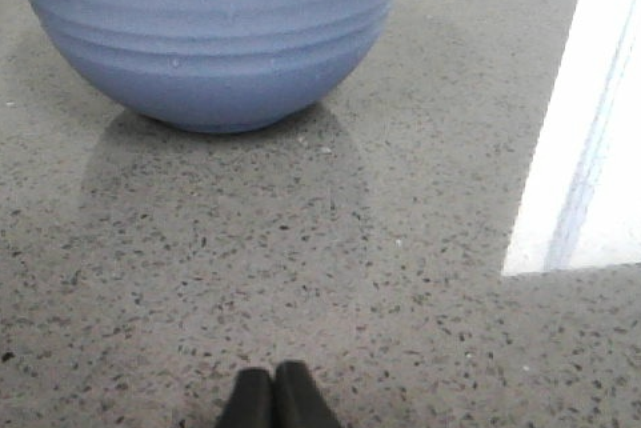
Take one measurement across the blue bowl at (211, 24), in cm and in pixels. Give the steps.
True size ≈ 11.7 cm
Opposite edges: (45, 31), (380, 31)
Size in the image = 380 - 45 = 335 px
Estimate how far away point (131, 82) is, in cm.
22.0
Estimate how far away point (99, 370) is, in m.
0.16
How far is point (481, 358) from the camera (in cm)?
16.8
